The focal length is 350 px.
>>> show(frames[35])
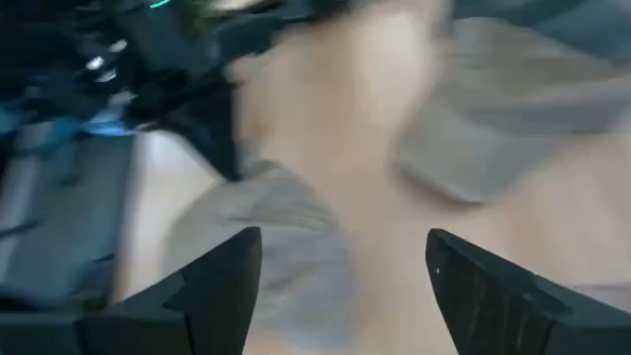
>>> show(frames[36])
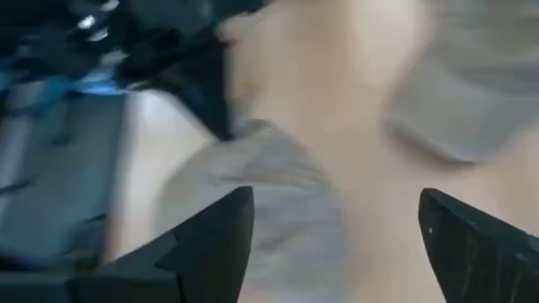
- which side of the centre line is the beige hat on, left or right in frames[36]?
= right
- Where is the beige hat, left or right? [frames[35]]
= right
